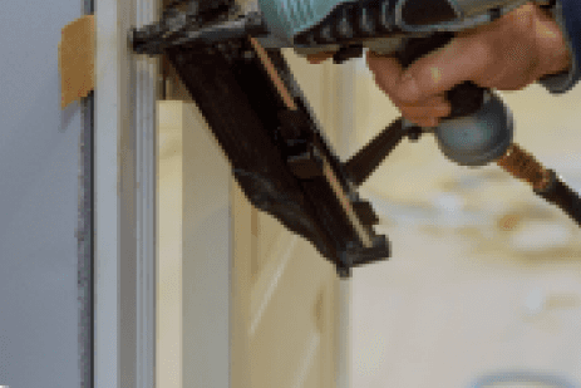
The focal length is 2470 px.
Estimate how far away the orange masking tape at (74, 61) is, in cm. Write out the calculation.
Edges: (76, 18), (76, 101)
Actual size ≈ 6.0 cm
Size in pixels = 101 − 18 = 83 px
Distance = focal length × actual size / size in pixels = 2470 × 6.0 / 83 = 178.6 cm
